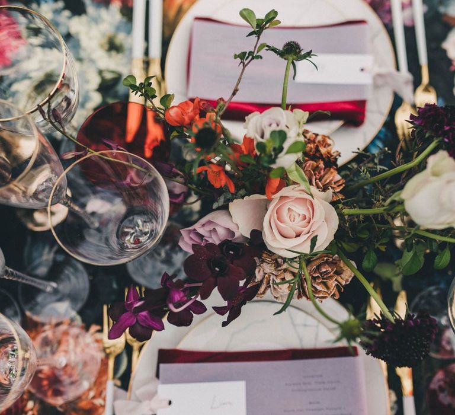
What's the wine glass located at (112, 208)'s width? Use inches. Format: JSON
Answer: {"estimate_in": 3.2}
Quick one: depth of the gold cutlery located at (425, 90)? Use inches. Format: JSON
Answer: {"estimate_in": 20.1}
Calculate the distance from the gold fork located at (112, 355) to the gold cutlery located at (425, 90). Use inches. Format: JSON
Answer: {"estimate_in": 13.0}
